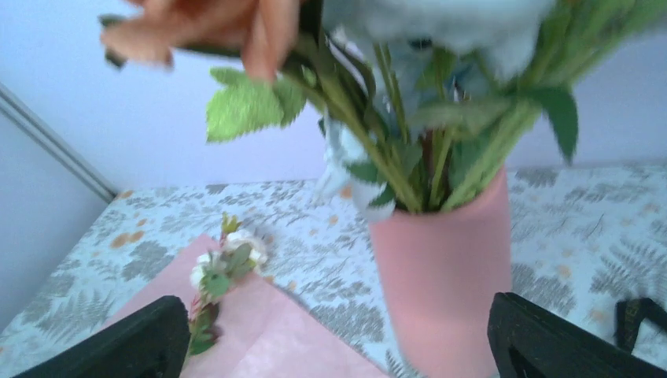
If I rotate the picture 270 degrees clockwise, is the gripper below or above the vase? below
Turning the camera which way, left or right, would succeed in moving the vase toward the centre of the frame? right
